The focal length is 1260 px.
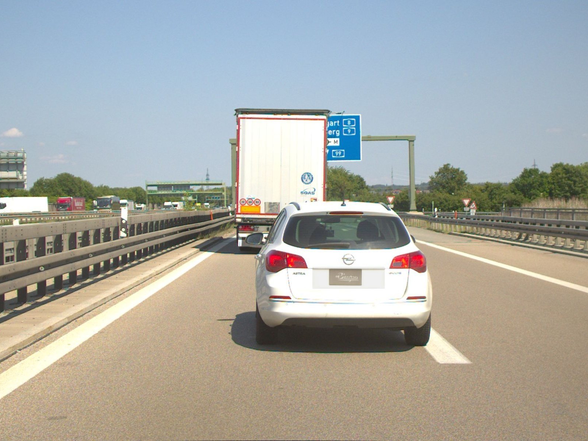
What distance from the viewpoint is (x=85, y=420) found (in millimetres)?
8576

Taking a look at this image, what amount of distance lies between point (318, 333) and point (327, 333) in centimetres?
8

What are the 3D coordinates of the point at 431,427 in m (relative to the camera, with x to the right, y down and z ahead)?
(0.92, 1.38, 8.44)

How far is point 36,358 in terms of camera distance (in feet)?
38.5

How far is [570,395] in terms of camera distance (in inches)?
392

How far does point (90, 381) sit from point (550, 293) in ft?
38.8

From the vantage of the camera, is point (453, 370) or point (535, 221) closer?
point (453, 370)

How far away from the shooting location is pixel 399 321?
11.3m

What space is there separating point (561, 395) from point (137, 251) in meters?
15.2

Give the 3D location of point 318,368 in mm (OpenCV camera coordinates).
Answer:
(222, 1320, 11330)

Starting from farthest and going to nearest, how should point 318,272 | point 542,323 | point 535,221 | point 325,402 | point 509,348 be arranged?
point 535,221
point 542,323
point 509,348
point 318,272
point 325,402

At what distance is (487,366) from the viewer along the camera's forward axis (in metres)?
11.6

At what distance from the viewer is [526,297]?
19.7 m

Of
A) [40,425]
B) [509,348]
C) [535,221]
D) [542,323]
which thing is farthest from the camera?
[535,221]

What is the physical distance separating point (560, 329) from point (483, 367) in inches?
149

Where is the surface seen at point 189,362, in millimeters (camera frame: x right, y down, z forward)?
(-975, 1313, 11687)

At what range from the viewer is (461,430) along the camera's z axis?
8.38 meters

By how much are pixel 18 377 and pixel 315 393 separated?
8.49 ft

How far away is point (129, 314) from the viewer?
16.3 metres

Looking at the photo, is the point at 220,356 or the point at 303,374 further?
the point at 220,356

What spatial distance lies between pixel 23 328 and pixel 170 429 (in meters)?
5.81

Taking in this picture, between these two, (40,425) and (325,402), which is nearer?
(40,425)

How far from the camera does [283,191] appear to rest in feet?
113
